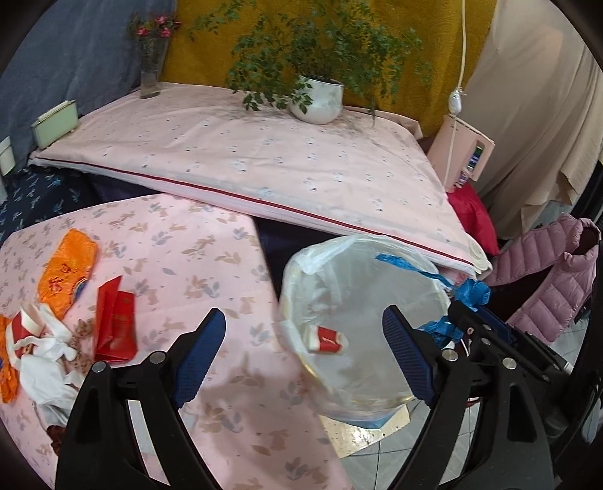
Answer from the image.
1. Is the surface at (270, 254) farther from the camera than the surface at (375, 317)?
No
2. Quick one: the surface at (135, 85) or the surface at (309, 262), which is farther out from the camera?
The surface at (135, 85)
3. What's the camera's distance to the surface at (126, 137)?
42.5cm
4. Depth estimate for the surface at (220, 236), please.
32.3cm
